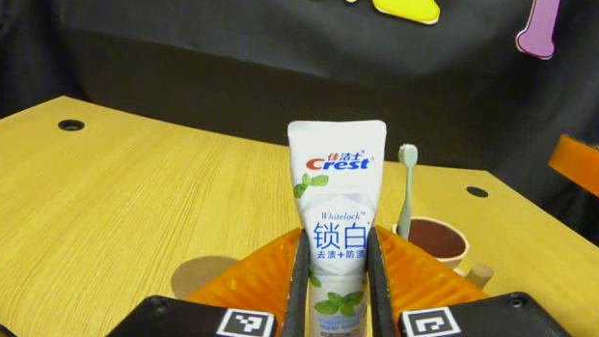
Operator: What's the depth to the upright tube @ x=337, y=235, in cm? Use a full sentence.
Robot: From where the picture was taken, the upright tube @ x=337, y=235 is about 14.0 cm away.
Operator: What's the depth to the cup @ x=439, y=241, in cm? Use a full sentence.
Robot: From where the picture was taken, the cup @ x=439, y=241 is about 23.9 cm away.
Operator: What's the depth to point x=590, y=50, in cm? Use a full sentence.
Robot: From where the picture was taken, point x=590, y=50 is about 49.1 cm away.
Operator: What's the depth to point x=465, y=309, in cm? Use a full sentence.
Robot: From where the picture was taken, point x=465, y=309 is about 7.2 cm away.
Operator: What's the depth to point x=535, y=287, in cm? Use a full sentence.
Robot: From where the picture was taken, point x=535, y=287 is about 26.8 cm away.
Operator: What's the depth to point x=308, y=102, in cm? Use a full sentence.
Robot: From where the picture was taken, point x=308, y=102 is about 57.0 cm away.
